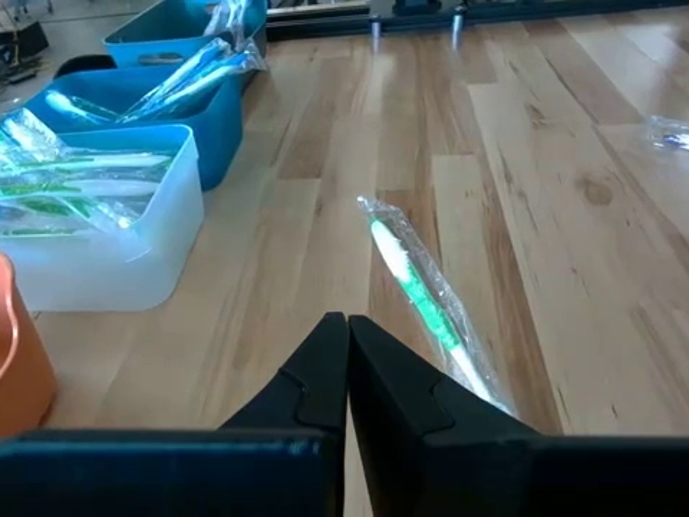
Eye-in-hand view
how far away is the spot at (x=181, y=295) from the spot at (x=673, y=39)
In centimeters, please. A rough figure will do. Number only. 61
Estimate the distance from the camera to the spot at (x=181, y=295). In centimeters, please. A rough figure will do. Number only. 29
what is distance of the spot at (x=81, y=252) to the camera
In centimeters, please. A rough figure will do. Number only. 24
Is it the case that the spot at (x=457, y=181) lies farther from the camera than the spot at (x=656, y=72)? Nope.
Looking at this photo, what's the depth of the spot at (x=613, y=335)? In centimeters, please. A rough figure will do. Number only. 25
Depth comparison between the spot at (x=495, y=170) and the spot at (x=673, y=39): which is farther? spot at (x=673, y=39)
How far do you reckon the spot at (x=81, y=252) is from the spot at (x=457, y=181)? In centimeters, please. A rough figure will do. Number only. 27
